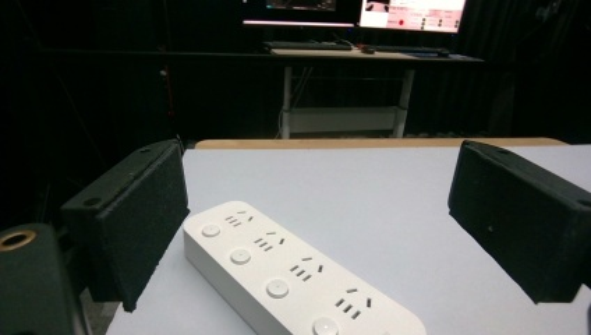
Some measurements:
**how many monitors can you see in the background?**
There are two monitors.

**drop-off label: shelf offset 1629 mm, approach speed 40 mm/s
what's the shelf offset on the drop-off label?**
1629 mm

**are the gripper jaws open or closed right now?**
open

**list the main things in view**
power strip, white-topped table, gripper jaws, monitors, desk

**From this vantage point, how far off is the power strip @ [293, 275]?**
I'd say 218 mm.

